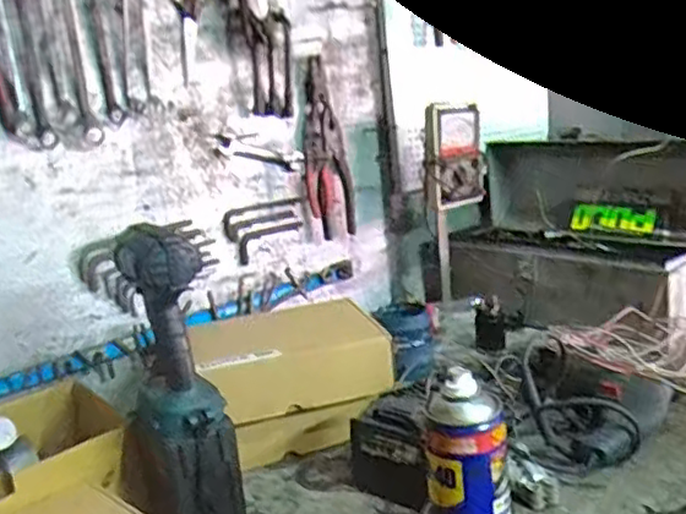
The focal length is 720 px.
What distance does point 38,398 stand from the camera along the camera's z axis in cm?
92.9

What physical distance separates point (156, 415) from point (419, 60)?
0.888 m

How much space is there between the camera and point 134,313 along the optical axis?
101.3cm

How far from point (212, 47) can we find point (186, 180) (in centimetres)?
19.9

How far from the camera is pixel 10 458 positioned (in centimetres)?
86.7

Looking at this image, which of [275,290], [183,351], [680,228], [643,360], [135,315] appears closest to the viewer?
[183,351]

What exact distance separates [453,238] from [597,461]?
612 mm

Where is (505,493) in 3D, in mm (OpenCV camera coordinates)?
(129, 189, 571)

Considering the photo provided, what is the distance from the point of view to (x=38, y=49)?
2.938 feet

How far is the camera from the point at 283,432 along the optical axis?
90.8 cm

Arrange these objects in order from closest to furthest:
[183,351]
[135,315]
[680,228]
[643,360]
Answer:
[183,351]
[643,360]
[135,315]
[680,228]

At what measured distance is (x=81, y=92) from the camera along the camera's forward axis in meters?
0.933

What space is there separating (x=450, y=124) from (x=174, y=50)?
0.467m

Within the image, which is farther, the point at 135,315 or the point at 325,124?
the point at 325,124

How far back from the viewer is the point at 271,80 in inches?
44.13

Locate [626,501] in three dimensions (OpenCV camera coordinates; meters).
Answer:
(0.302, 0.260, 0.760)

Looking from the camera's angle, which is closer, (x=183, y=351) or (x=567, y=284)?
(x=183, y=351)

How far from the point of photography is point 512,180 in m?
1.592

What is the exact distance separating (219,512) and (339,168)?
2.067ft

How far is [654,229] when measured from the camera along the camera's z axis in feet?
4.340

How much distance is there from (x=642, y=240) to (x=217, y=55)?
0.827 metres

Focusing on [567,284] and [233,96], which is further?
[567,284]

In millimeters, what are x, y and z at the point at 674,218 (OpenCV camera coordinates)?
(609, -71, 1310)
